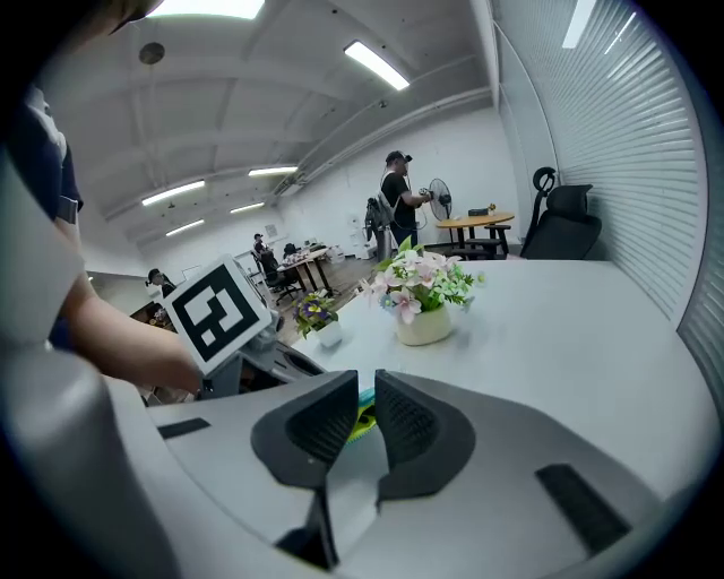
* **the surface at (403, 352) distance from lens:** 0.35 meters
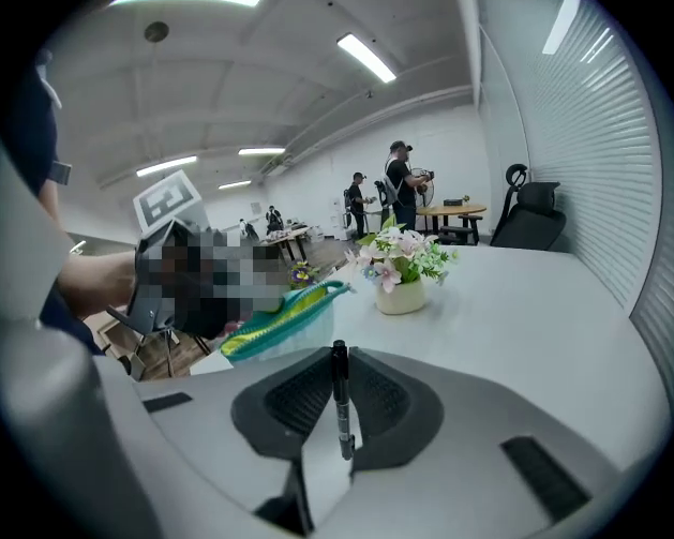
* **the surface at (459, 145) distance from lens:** 2.11 meters
